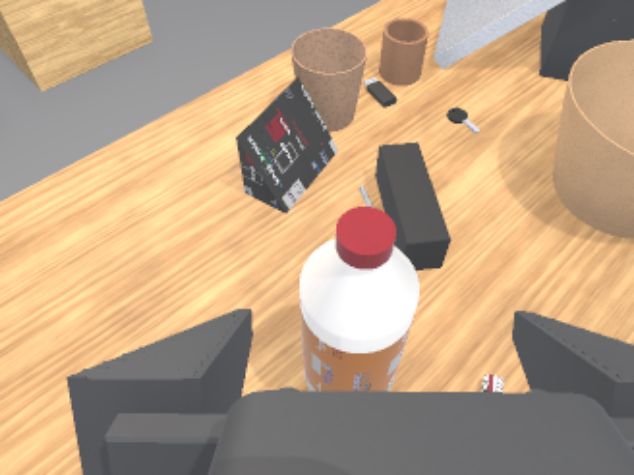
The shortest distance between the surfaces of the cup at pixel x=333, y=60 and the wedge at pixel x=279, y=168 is 0.6cm.
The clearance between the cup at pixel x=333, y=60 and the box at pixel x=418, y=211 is 6.7cm.
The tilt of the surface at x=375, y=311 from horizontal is 58 deg.
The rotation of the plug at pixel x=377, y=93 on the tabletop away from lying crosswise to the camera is 60 deg.
